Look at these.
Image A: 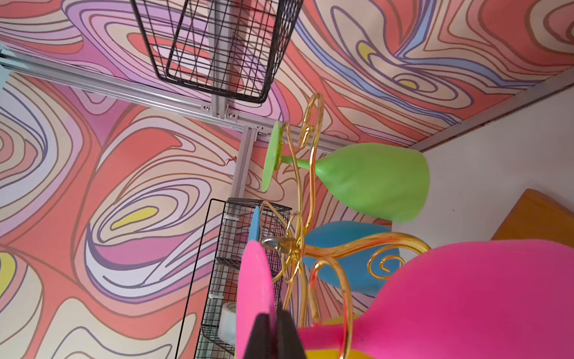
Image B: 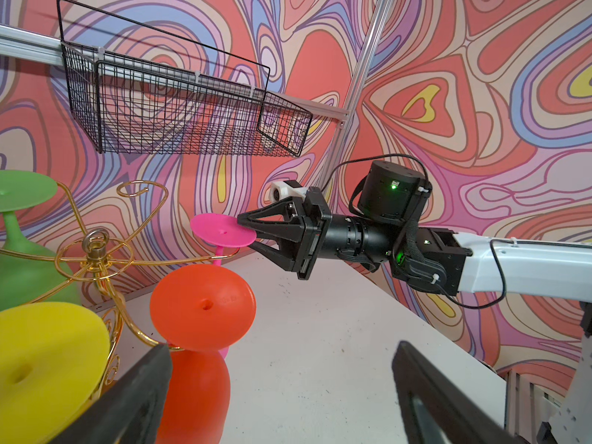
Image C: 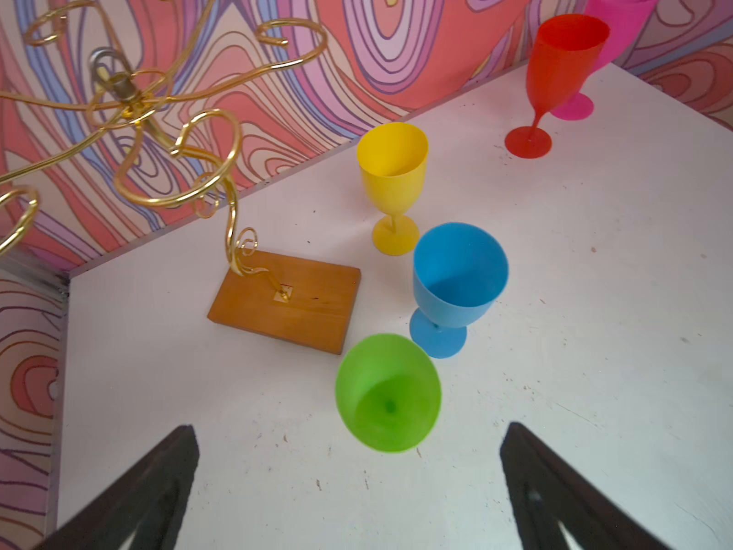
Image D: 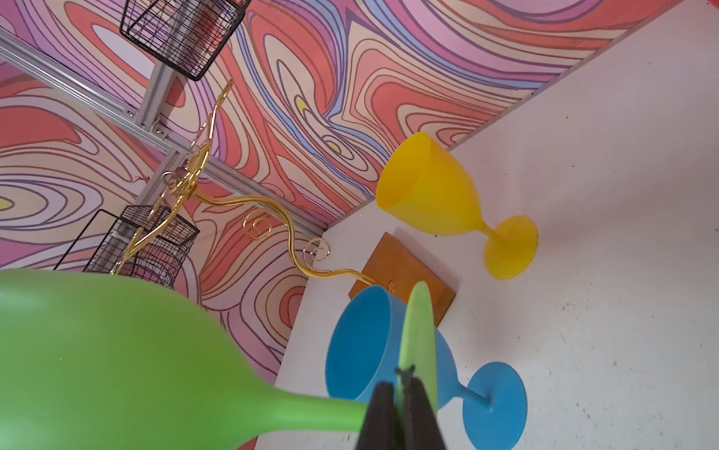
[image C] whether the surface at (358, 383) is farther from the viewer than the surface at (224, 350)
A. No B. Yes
A. No
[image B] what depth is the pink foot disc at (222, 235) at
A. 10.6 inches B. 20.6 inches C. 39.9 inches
A. 10.6 inches
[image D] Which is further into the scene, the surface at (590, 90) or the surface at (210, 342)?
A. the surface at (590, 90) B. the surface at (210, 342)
A. the surface at (590, 90)
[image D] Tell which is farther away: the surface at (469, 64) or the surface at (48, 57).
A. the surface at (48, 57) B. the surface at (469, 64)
A. the surface at (48, 57)
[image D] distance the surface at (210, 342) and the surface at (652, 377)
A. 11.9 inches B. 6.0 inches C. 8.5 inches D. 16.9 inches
A. 11.9 inches
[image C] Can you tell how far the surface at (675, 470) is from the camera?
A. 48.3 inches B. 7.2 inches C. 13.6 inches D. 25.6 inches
C. 13.6 inches
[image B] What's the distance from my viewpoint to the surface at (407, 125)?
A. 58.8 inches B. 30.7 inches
B. 30.7 inches
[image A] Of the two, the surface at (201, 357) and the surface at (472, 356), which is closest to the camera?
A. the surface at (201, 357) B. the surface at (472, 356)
B. the surface at (472, 356)
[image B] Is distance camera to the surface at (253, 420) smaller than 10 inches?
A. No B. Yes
A. No
